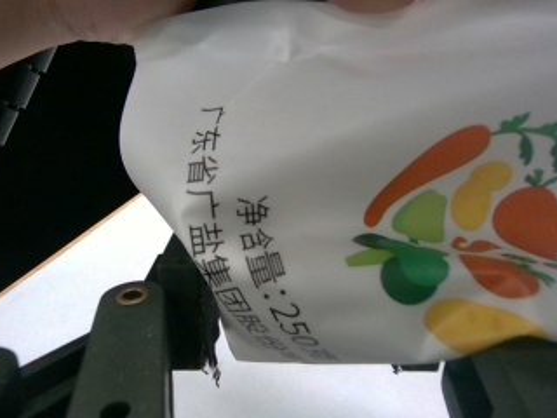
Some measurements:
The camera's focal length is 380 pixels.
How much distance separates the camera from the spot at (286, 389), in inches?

8.1 in

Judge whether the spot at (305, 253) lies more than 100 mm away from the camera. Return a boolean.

false

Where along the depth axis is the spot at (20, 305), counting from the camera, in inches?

13.0 in

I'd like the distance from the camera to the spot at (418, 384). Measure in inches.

7.6 in

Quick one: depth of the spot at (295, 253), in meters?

0.065 m

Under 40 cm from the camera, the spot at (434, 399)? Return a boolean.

true

